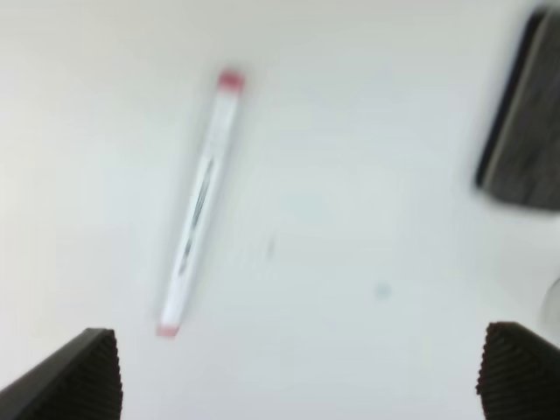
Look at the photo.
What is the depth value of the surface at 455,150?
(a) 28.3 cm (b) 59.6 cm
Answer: a
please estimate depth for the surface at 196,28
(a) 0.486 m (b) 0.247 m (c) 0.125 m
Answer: b
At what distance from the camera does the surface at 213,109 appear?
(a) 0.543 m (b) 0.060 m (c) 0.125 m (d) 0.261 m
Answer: d
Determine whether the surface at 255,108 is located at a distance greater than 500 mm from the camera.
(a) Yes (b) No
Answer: b
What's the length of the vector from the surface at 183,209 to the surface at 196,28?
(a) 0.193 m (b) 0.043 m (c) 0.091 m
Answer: c
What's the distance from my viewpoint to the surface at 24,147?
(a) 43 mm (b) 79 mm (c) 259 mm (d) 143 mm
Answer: c
